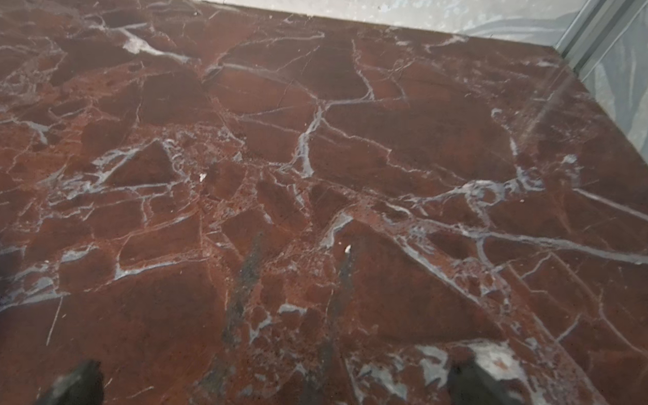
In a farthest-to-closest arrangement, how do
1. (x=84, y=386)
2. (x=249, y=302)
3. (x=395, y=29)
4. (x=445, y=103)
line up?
(x=395, y=29) → (x=445, y=103) → (x=249, y=302) → (x=84, y=386)

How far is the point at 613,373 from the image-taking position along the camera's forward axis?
8.01 inches

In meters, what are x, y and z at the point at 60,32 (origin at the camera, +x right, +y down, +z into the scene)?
(-0.245, -0.148, 0.283)

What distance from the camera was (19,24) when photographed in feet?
0.916

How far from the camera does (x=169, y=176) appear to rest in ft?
0.708

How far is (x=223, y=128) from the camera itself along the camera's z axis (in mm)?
251

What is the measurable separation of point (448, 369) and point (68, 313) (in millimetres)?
186

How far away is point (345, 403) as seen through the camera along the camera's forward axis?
16.6 cm

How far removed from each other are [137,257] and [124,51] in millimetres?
202

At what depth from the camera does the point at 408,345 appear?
18.8 centimetres

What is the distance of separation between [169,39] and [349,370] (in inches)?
11.88

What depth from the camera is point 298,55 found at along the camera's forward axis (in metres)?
0.327

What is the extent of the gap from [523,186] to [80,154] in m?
0.310

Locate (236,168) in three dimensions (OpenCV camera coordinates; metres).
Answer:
(-0.061, -0.021, 0.231)

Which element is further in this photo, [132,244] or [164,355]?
[132,244]

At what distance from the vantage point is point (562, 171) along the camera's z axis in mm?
294

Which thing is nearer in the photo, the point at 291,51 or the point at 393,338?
the point at 393,338

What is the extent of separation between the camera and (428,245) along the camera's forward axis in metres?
0.226

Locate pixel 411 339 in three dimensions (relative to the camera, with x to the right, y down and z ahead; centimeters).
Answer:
(4.2, 6.4, 19.0)

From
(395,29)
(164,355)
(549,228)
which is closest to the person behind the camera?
(164,355)

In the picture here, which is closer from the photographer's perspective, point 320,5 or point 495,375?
point 495,375

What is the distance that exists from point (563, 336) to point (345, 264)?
117 millimetres

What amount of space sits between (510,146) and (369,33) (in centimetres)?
17.6
